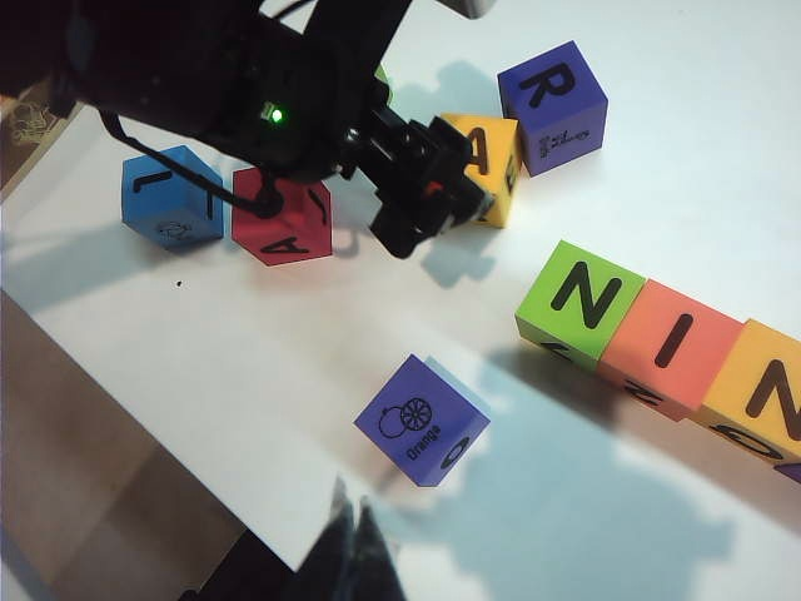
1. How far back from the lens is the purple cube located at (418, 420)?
approximately 31.9 cm
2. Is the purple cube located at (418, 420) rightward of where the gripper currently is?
yes
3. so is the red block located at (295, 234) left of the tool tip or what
yes
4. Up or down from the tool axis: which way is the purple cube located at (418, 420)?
down
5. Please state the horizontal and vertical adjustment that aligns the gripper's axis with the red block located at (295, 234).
7.2 cm left; 8.2 cm down
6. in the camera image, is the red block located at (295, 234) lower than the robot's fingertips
no
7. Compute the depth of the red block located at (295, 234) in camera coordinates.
approximately 38.4 cm
